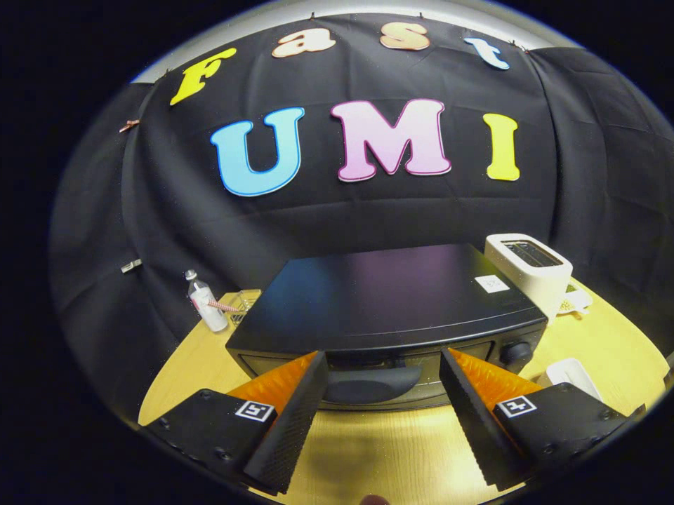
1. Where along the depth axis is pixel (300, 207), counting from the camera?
About 71.1 cm.
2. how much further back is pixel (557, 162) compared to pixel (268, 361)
About 40.0 cm.
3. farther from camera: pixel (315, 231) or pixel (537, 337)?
Pixel (315, 231).
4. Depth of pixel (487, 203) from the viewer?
About 69.7 cm.
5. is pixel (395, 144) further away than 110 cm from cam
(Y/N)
N.
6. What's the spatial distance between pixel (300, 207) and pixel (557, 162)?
About 115.7 cm.
